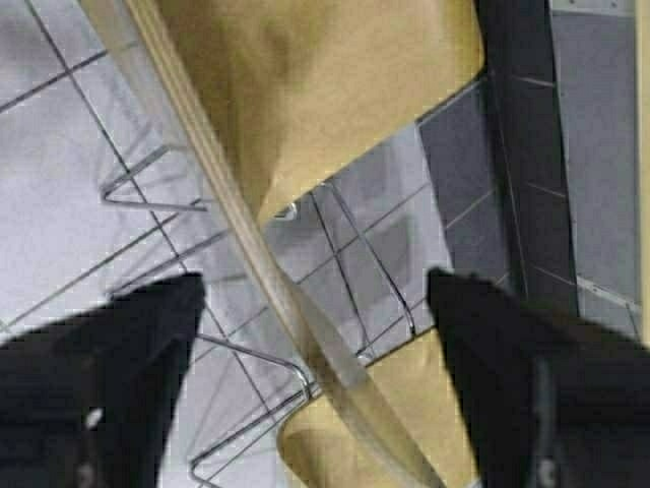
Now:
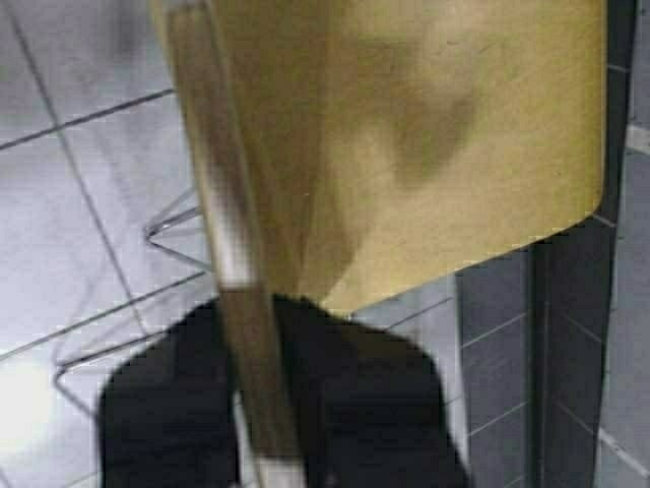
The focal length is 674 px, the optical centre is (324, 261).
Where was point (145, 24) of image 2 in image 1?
out of view
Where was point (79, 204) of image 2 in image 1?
[98, 140]
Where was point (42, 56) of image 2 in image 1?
out of view
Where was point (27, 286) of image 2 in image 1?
[67, 222]
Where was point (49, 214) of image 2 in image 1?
[74, 152]
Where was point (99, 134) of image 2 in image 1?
[104, 73]
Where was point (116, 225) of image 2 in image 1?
[133, 155]
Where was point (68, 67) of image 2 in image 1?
[67, 14]
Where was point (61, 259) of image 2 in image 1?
[92, 193]
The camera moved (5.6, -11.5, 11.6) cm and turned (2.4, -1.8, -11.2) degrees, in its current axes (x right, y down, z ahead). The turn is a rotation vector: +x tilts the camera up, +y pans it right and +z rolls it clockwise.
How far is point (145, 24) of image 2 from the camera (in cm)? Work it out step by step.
Match in image 1: out of view, so can't triangulate
Depth by eye: about 80.0 cm
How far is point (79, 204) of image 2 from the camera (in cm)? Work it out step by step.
Match in image 1: (98, 140)
Lens distortion: small
Corrected for the turn = (98, 140) rotated by (-2.4, 1.8, 11.2) degrees = (147, 131)
Disparity in y = 131 - 204 = -73 px
Pixels from centre = 131 - 261 = -130 px
Depth = (focal length * move down - pixels from centre * move ahead) / disparity = (674 * (-11.5) - (-130) * 11.6) / (-73) = (-7751 - (-1508)) / (-73) = -6243 / (-73) = 85.5 cm
